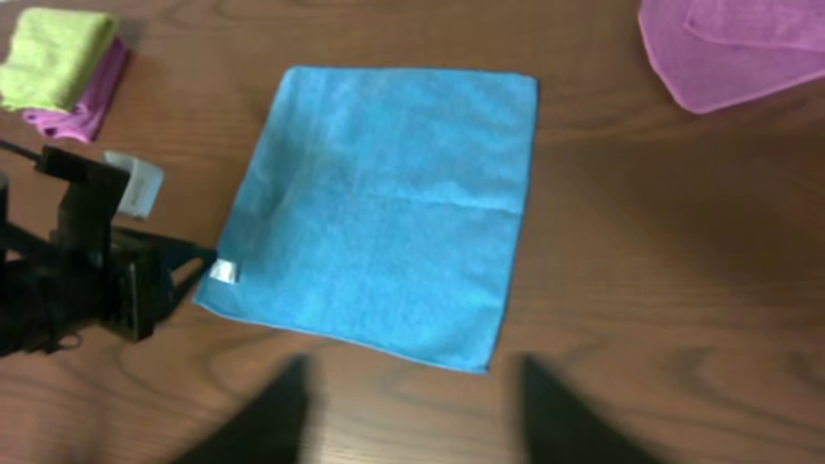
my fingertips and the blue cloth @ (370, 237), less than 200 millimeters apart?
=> no
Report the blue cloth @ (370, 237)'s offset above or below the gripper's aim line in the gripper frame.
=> down by 106 millimeters
